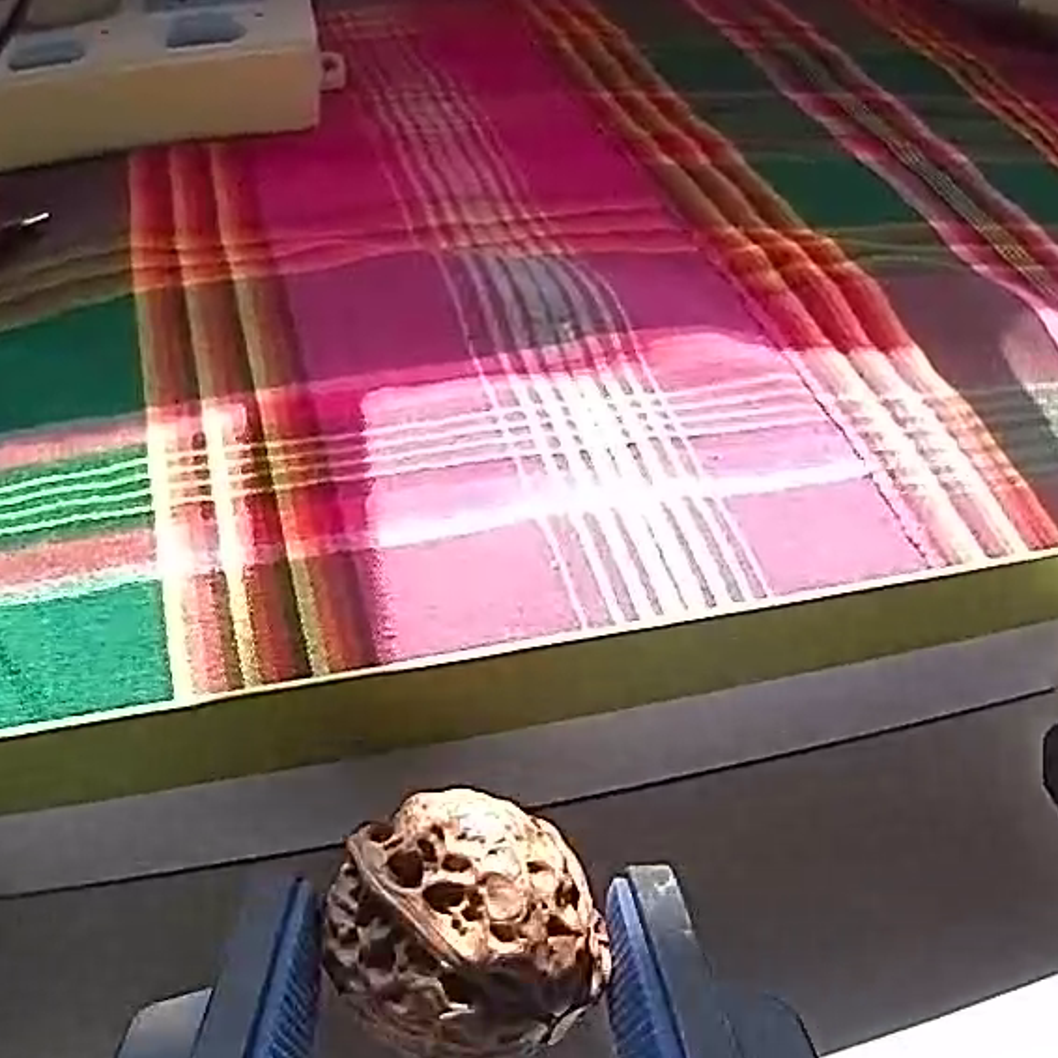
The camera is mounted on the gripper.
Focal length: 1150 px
**Question:** Along the camera's left-right direction, which way would the white power strip at pixel column 195, row 51 have to move to get closer to the wrinkled brown walnut at pixel column 464, row 937: left or right?
A) right
B) left
**Answer:** A) right

**Question:** To approach the white power strip at pixel column 195, row 51 from the side away from the wrinkled brown walnut at pixel column 464, row 937, do I come in from the right or left, in the camera view?
A) left
B) right
**Answer:** A) left

**Question:** Making a collage where they overlap and the real depth order is kept, which of the wrinkled brown walnut at pixel column 464, row 937 or the white power strip at pixel column 195, row 51 goes behind?
A) the white power strip
B) the wrinkled brown walnut
**Answer:** A) the white power strip

**Question:** Sweeping a ruler's edge bottom-to-top across the picture, which object does it meet first, the white power strip at pixel column 195, row 51 or the wrinkled brown walnut at pixel column 464, row 937?
A) the white power strip
B) the wrinkled brown walnut
**Answer:** B) the wrinkled brown walnut

